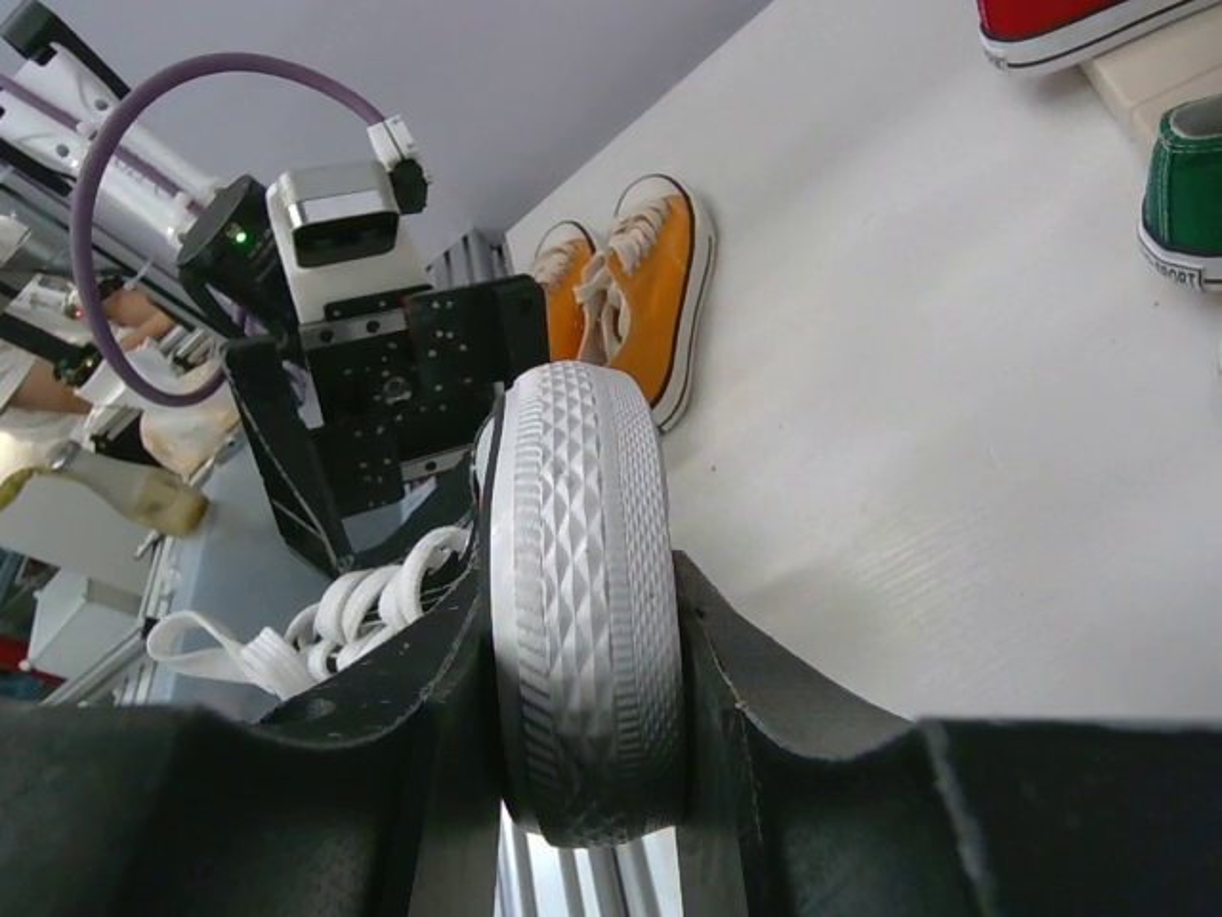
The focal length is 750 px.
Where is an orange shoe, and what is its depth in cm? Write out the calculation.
Pixel: (642, 287)
Edge pixels: (579, 289), (698, 309)
Size in the image = sqrt((698 - 579)^2 + (309 - 289)^2) = 121 px
Physical size: about 8.7 cm
Distance = focal length * physical size / size in the image = 750 * 8.7 / 121 = 53.9 cm
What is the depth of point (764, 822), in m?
0.060
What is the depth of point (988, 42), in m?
0.429
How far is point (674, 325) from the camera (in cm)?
52.1
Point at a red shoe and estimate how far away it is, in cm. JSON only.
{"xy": [1033, 37], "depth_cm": 40.6}
